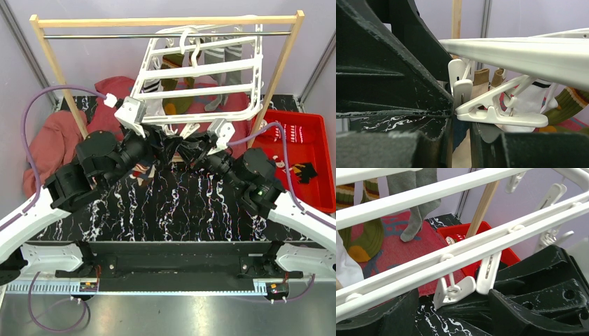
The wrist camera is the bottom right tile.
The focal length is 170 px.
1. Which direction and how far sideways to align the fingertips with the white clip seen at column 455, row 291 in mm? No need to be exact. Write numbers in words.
Three millimetres to the right
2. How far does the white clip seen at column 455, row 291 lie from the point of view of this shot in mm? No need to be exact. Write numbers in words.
One hundred fifty-six millimetres
